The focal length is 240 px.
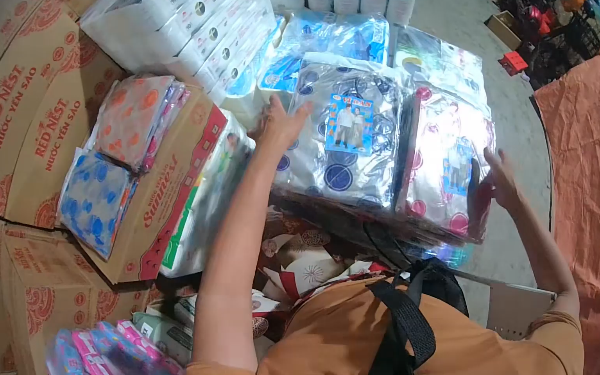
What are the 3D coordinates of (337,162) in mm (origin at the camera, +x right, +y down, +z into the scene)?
(63, -41, 393)

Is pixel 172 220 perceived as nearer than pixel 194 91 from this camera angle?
No

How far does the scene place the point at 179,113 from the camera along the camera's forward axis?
45.6 cm

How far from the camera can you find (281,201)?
0.629 metres

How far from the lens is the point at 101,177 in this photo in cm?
42.9

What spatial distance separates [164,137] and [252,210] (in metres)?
0.304

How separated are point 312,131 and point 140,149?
345mm

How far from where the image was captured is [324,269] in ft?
1.503

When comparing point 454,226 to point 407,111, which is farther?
point 407,111

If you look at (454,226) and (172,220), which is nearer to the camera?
(454,226)

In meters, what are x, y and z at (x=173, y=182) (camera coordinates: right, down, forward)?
(-0.285, -0.015, 0.489)

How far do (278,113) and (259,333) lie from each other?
44.6cm

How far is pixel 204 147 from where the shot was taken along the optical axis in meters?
0.561

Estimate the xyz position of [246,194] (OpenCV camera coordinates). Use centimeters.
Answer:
(-6.7, 0.8, 30.0)

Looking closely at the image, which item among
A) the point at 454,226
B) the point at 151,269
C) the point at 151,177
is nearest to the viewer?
the point at 454,226

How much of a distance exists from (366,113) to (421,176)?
0.498 ft

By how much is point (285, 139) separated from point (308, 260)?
0.258m

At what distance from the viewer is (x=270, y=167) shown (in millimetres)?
328

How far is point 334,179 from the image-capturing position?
1.265ft

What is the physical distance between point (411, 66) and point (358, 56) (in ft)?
0.589

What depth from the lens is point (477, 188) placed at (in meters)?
0.369

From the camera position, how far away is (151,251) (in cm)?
48.1

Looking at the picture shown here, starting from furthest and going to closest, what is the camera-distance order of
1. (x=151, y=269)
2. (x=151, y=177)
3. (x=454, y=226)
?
(x=151, y=269), (x=151, y=177), (x=454, y=226)
